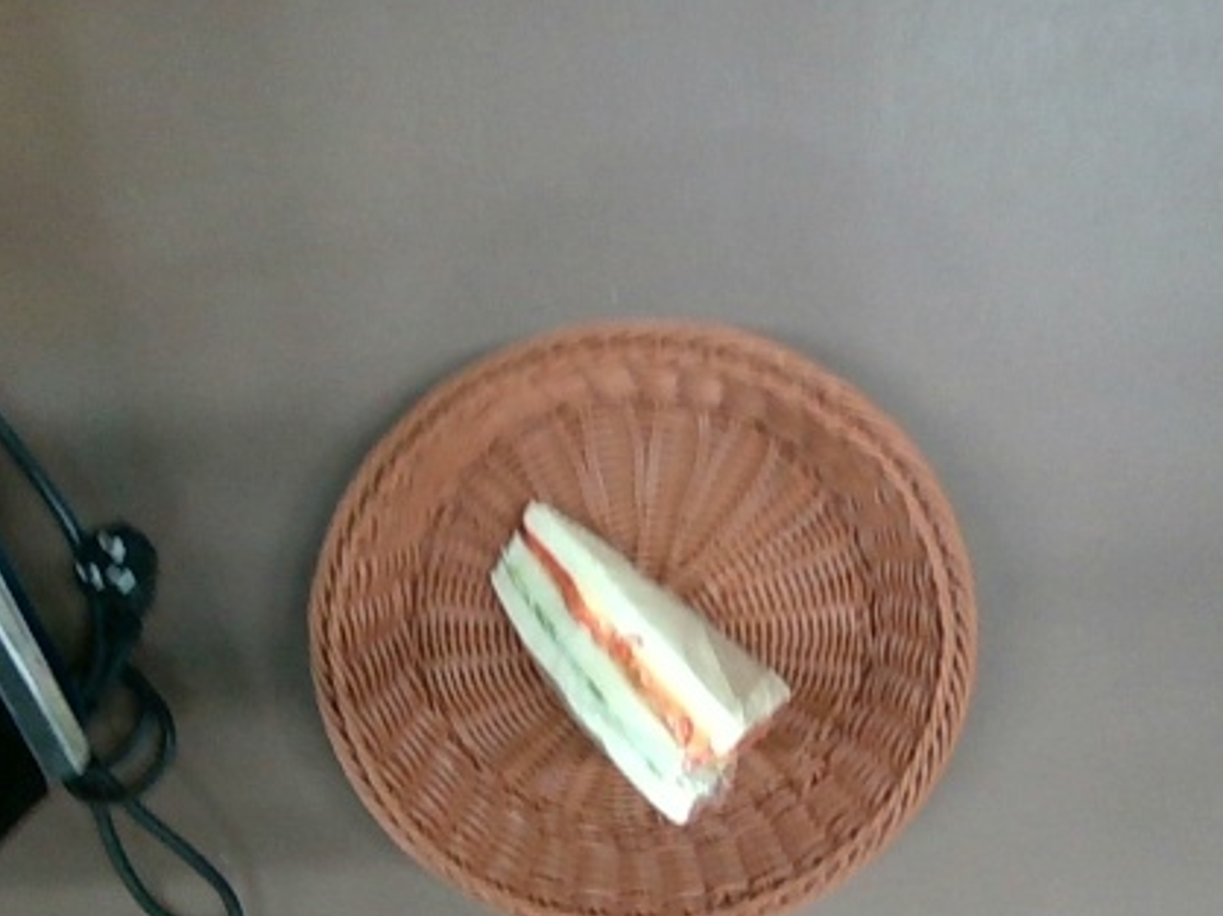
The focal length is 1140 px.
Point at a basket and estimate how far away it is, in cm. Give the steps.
Position in the image: (416, 753)
Endpoints: (311, 630), (978, 630)
Size in pixels = 978 - 311 = 667 px
Actual size ≈ 29.2 cm
Depth = focal length · actual size / size in pixels = 1140 · 29.2 / 667 = 49.9 cm
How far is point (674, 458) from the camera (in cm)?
51.5
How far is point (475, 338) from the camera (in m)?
0.51
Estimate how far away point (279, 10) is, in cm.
46.3
